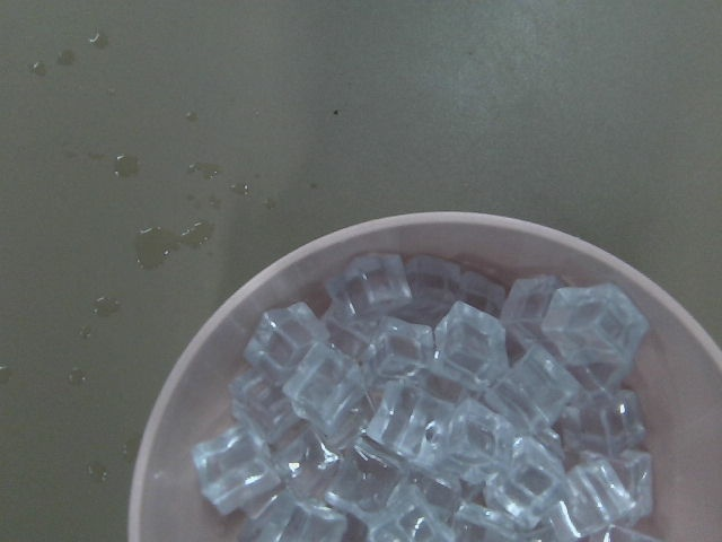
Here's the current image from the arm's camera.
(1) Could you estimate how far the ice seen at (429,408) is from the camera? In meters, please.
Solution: About 0.198m.
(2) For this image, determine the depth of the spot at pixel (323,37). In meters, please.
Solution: About 0.268m.
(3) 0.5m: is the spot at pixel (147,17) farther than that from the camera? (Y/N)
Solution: N.
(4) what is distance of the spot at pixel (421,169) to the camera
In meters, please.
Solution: About 0.262m.
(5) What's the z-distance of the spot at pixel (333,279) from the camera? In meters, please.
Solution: About 0.196m.
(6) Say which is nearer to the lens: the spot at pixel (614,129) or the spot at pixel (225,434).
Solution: The spot at pixel (225,434).
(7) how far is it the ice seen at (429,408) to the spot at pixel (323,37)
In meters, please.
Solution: About 0.191m.
